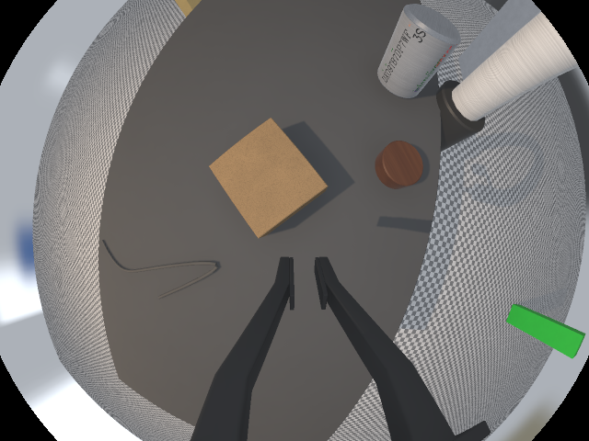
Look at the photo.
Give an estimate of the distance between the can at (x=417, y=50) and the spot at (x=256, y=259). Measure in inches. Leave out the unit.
11.4
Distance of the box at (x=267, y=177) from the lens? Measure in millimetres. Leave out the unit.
188
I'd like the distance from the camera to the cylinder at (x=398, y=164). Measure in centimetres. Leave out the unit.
18.5
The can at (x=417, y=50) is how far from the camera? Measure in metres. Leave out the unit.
0.121
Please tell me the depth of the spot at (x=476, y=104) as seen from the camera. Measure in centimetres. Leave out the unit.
14.9
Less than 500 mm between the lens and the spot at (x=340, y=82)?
Yes
